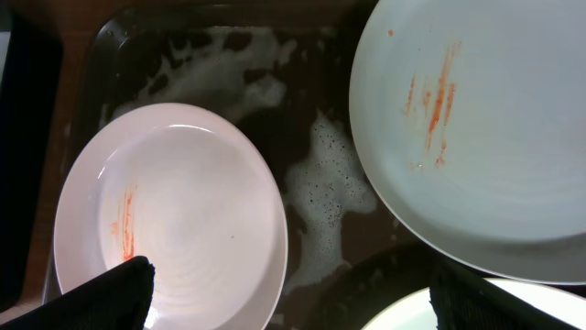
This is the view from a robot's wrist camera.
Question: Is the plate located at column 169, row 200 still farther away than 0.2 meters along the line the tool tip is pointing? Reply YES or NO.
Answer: NO

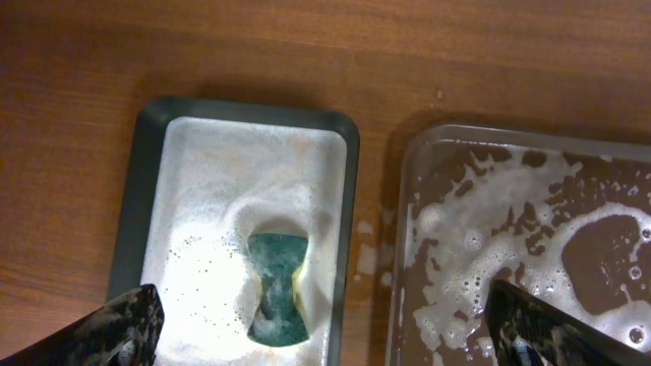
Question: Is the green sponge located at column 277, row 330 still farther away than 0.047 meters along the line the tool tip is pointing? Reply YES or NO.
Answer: YES

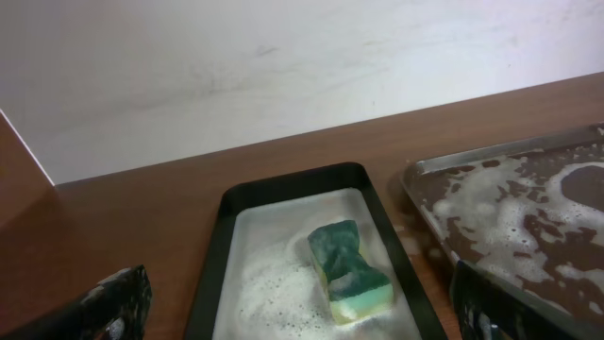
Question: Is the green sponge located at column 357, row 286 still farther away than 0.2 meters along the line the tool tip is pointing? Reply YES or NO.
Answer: NO

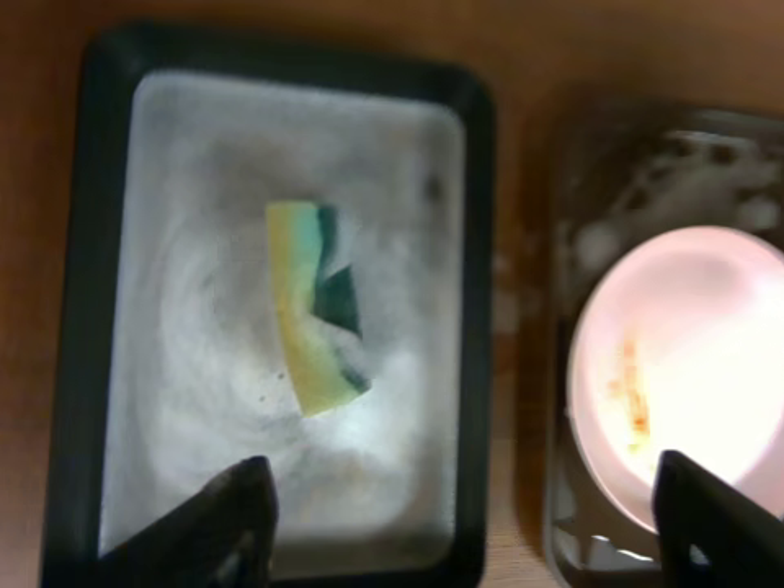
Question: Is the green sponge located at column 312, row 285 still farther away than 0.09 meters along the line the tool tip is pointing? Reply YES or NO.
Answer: YES

